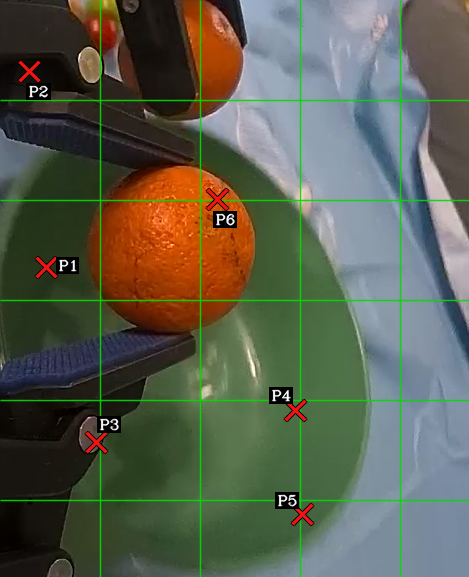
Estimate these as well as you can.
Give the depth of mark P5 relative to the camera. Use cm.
Approx. 20.7 cm
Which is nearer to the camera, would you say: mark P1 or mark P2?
Mark P2
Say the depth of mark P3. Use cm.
Approx. 8.4 cm
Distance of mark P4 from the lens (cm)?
Approx. 26.8 cm
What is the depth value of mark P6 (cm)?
Approx. 11.0 cm
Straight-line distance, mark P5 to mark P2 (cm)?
Approx. 20.6 cm
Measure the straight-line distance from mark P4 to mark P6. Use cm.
Approx. 18.6 cm
